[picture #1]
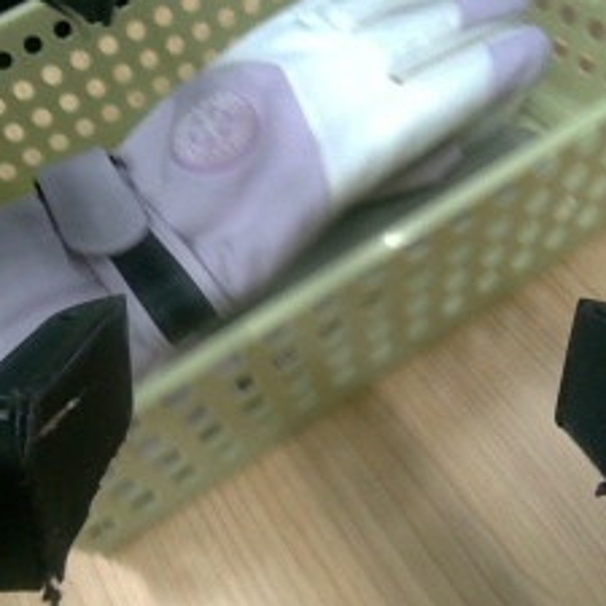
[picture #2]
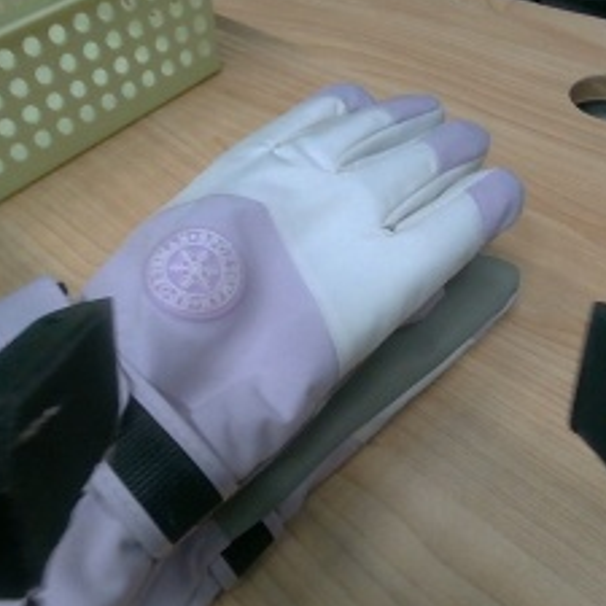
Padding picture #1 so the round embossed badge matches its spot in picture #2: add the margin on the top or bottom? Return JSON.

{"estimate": "top"}

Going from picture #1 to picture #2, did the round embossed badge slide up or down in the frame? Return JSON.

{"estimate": "down"}

